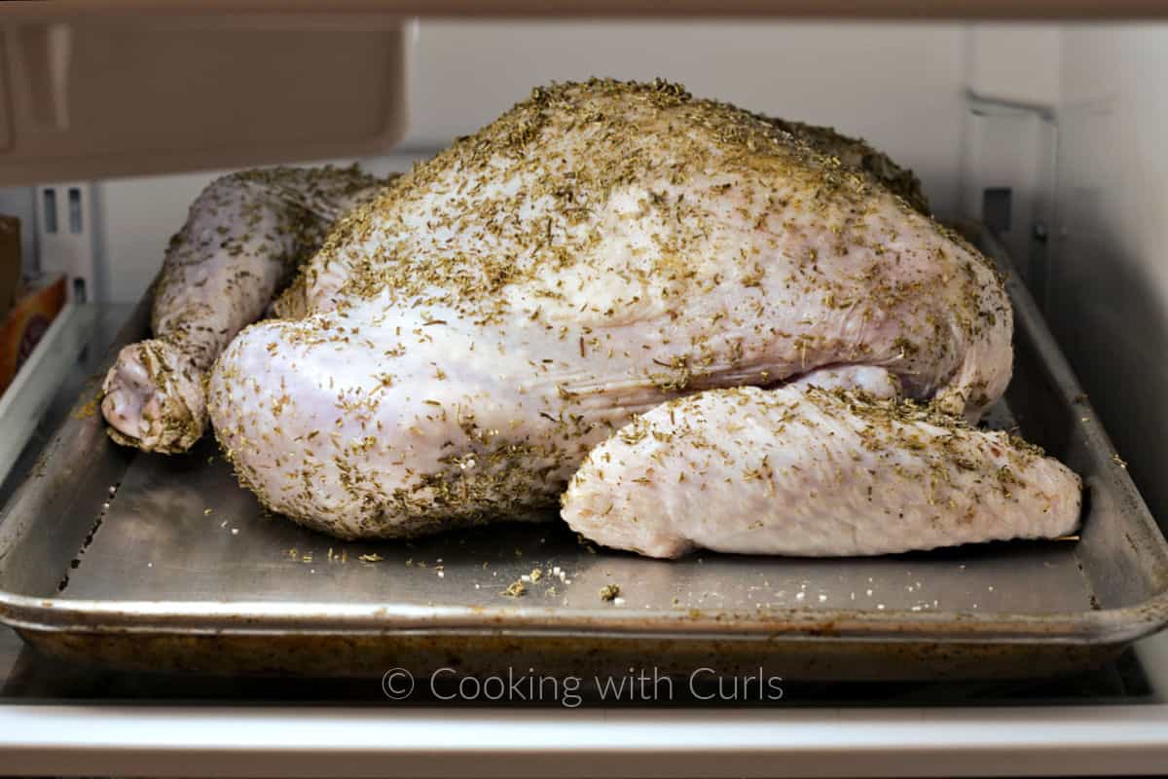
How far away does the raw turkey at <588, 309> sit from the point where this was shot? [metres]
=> roughly 0.891 m
